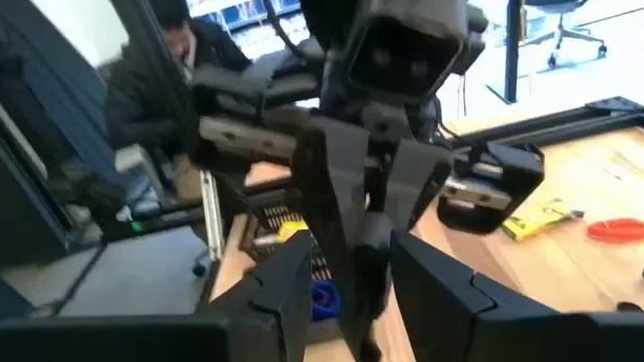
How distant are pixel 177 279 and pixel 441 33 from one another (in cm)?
199.0

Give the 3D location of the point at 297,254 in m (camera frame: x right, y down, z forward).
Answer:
(-0.006, 0.018, 0.085)

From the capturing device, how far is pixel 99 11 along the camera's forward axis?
2.76 meters

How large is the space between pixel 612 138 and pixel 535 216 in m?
0.26

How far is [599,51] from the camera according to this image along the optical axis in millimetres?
2734

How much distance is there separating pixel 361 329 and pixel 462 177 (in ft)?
0.36

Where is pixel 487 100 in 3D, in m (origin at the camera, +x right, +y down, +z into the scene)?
(1.253, -0.608, 2.559)

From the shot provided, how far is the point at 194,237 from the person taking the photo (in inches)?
84.27

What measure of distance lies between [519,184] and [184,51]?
4.641ft

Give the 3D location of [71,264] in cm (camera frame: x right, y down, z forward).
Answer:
(-168.6, 56.2, 226.9)

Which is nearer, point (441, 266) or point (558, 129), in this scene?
point (441, 266)

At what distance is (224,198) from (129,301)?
156.6cm

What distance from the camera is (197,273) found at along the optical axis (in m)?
1.83

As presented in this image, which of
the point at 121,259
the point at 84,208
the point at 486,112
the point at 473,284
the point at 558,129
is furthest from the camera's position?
the point at 121,259

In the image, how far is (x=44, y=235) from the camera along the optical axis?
2.34 meters

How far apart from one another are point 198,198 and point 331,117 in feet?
1.98

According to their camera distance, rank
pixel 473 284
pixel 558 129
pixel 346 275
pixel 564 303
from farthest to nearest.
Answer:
pixel 558 129, pixel 564 303, pixel 346 275, pixel 473 284

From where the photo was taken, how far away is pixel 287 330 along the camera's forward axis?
0.213ft

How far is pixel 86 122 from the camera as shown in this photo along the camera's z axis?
2373 millimetres

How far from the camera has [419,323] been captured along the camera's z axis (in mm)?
81

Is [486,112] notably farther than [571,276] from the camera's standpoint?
Yes

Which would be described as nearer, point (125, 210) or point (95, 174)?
point (95, 174)

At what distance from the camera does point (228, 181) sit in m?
0.62
